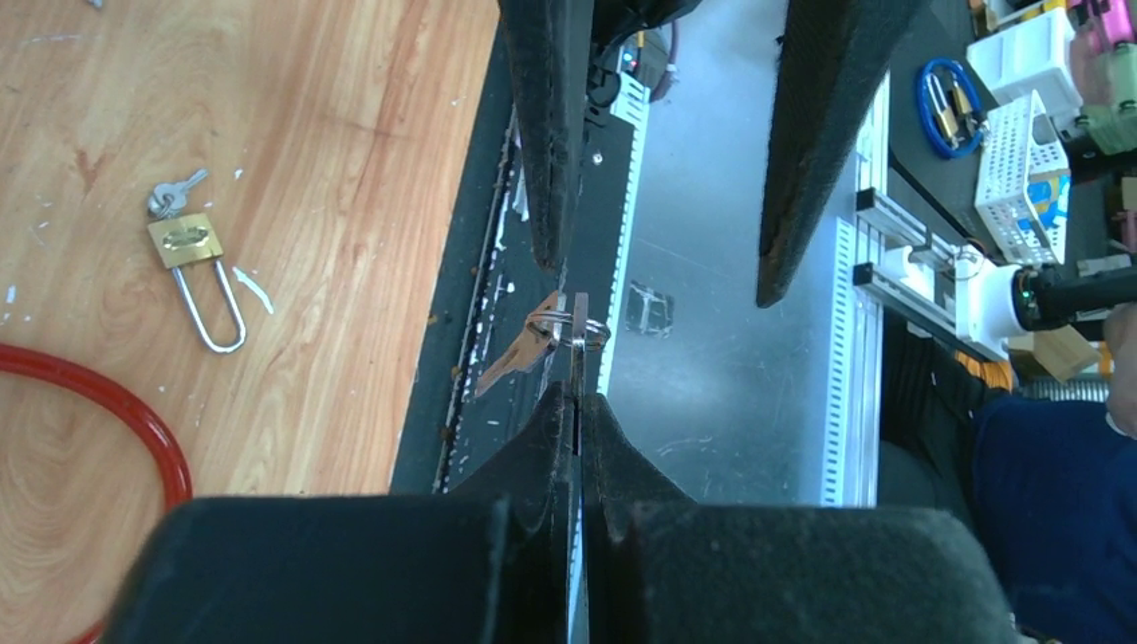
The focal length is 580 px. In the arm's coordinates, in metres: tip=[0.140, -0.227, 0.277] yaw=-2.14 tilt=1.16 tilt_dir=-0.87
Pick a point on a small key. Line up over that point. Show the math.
Small key: pixel (172, 193)
Going straight down, the gripper lands at: (339, 417)
Error right in the image ≈ -0.105 m
Error up in the image ≈ 0.119 m
Image right, in the arm's axes = (cos(yaw), sin(yaw)) = (cos(-2.14), sin(-2.14)) = (-0.539, -0.842)
Image up, in the arm's axes = (-sin(yaw), cos(yaw)) = (0.842, -0.539)
Move = error right × image right + error up × image up = -0.105 × (-0.539, -0.842) + 0.119 × (0.842, -0.539) = (0.157, 0.024) m
Goal = tip + move = (0.140, -0.227) + (0.157, 0.024) = (0.297, -0.203) m
Distance to move = √(0.157² + 0.024²) = 0.159 m
Already lined up (within 0.02 m)? 0.159 ≥ 0.02, so no
